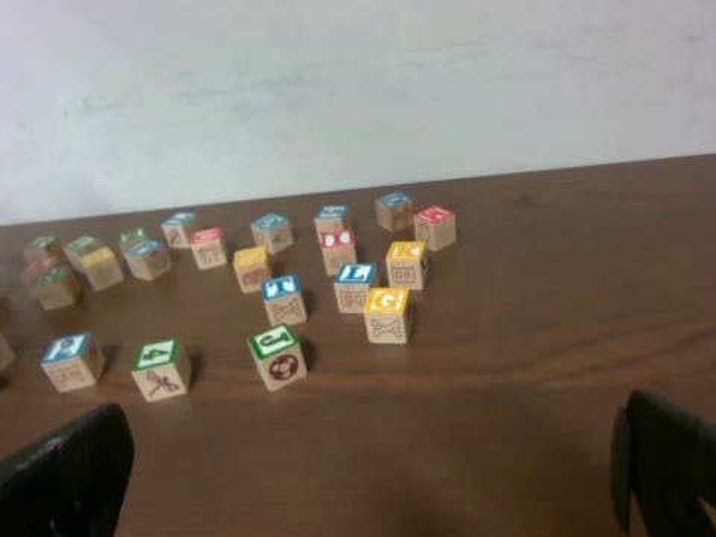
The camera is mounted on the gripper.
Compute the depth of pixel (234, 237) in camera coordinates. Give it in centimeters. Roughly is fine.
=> 55 centimetres or so.
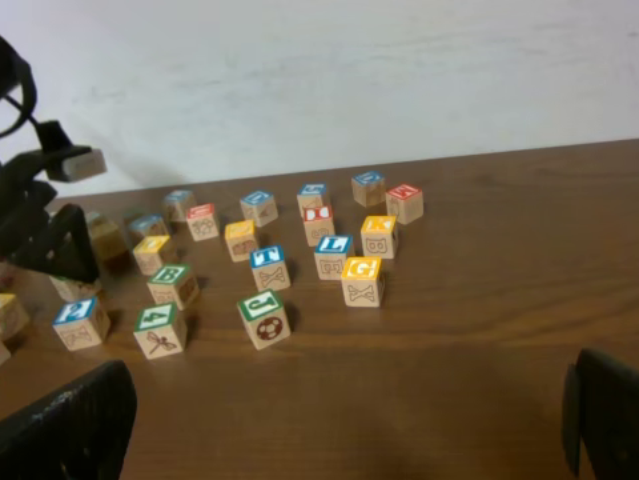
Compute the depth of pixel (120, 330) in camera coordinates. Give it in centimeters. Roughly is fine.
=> 39 centimetres or so.
